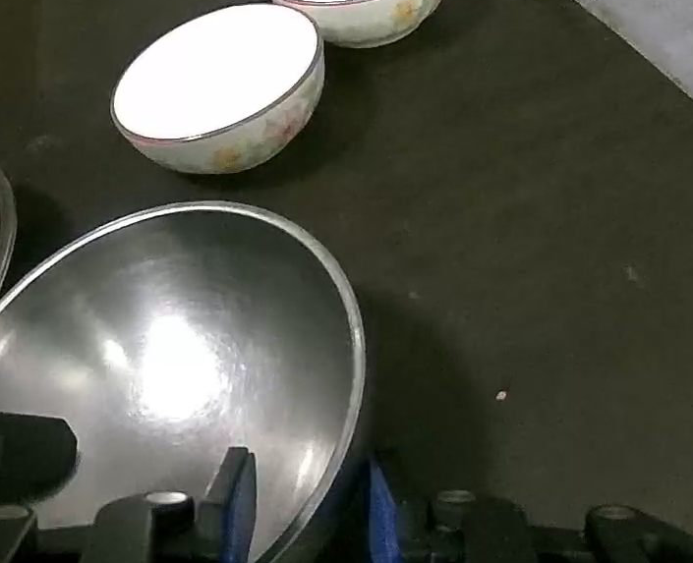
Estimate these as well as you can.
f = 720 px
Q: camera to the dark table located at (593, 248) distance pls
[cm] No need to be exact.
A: 23 centimeters
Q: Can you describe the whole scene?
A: A large, shiny metal bowl sits on a dark surface, with the black and blue fingers of a gripper at the bottom of the view. Behind it are two white bowls with floral patterns on the outside, one of them cut off by the top edge. Part of another rounded rim shows at the left edge.
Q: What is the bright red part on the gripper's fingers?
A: It's blue, not red.
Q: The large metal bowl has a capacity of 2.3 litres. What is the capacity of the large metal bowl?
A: The large metal bowl has a capacity of 2.3 litres.
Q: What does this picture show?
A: A gripper reaches over the rim of a shiny metal bowl on a dark surface, with two flower-patterned bowls nearby.
